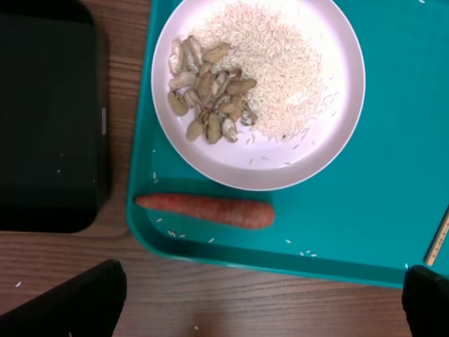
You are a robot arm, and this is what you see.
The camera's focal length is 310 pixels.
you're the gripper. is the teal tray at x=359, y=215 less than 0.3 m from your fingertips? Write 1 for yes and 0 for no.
1

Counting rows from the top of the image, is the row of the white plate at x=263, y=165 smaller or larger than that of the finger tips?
smaller

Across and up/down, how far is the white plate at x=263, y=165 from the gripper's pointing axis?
left: 0.002 m, down: 0.054 m

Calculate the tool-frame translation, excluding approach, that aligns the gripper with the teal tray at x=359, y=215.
right: 0.098 m, down: 0.111 m

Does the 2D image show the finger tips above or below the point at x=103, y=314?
above

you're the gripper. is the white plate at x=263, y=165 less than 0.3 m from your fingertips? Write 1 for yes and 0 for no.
1

